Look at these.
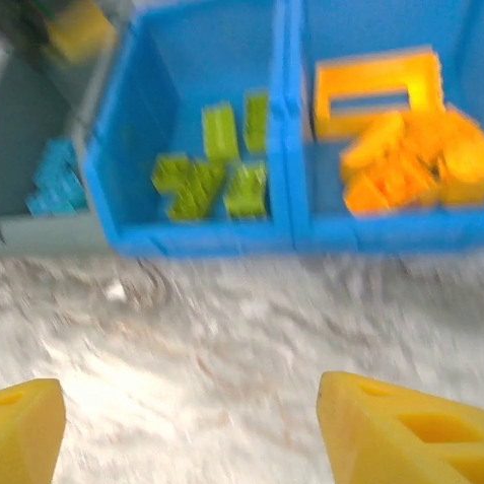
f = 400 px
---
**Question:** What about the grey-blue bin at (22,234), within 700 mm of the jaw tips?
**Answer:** Yes.

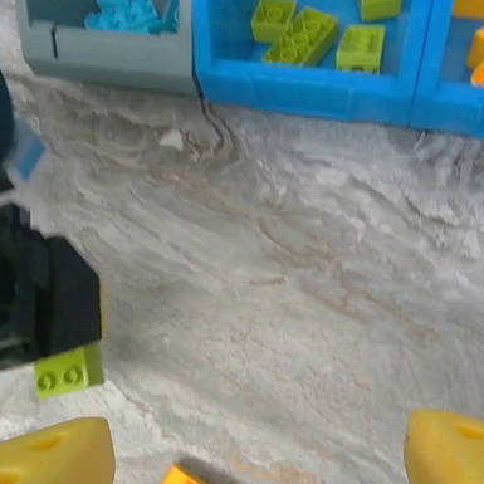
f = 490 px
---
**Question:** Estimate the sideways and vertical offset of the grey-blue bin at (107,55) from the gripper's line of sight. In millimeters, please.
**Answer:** 112 to the left and 47 up

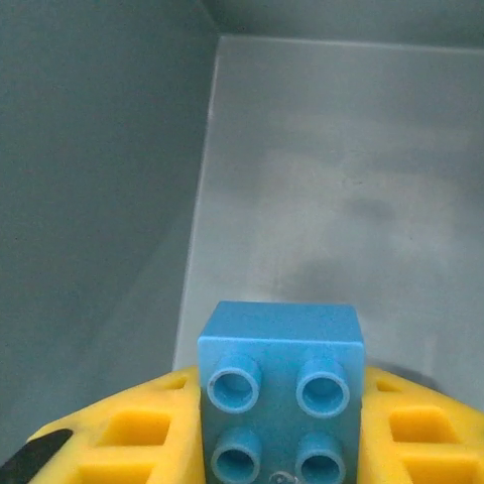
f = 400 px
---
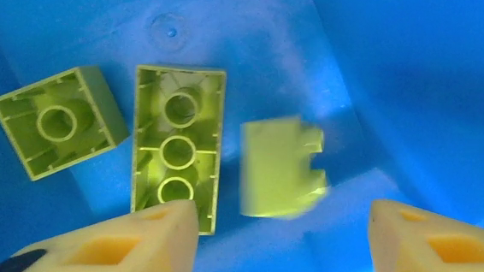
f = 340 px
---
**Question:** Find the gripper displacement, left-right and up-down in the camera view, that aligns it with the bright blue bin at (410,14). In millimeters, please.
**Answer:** 30 to the right and 54 up

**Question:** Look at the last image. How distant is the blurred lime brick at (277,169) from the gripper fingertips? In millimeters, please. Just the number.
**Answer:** 29

